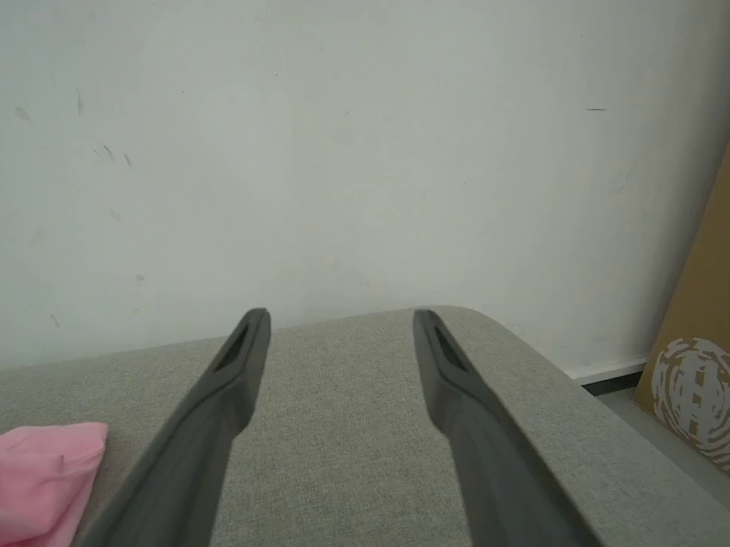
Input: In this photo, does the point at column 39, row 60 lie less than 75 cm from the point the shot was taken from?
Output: Yes.
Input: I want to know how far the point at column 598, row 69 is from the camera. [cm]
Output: I'd estimate 54.4 cm.
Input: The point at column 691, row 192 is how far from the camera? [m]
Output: It's 0.695 m away.
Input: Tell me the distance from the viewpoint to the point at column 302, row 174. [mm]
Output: It's 493 mm away.
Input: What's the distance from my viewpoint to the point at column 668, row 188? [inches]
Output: The depth is 26.5 in.
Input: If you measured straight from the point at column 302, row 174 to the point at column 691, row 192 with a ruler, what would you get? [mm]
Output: 707 mm or so.
